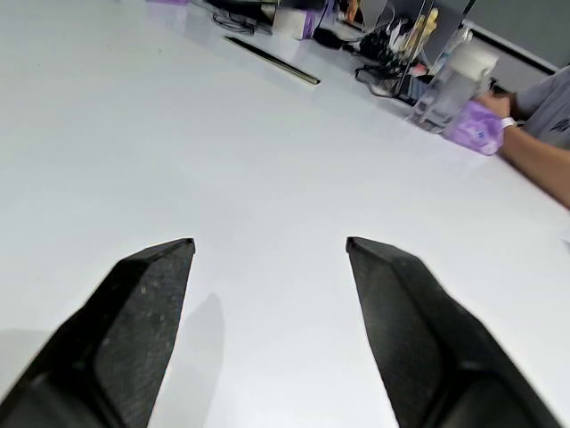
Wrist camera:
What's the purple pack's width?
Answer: The true width of the purple pack is 0.090 m.
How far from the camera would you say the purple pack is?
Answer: The distance between the lens and the purple pack is 0.584 m.
